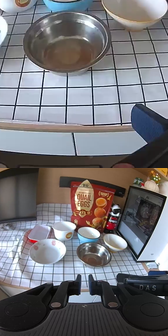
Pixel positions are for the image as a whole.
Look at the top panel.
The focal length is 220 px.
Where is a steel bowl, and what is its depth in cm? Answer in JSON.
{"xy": [67, 44], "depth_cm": 47.8}
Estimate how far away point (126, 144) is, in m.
0.35
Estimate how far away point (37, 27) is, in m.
0.46
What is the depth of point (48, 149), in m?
0.39
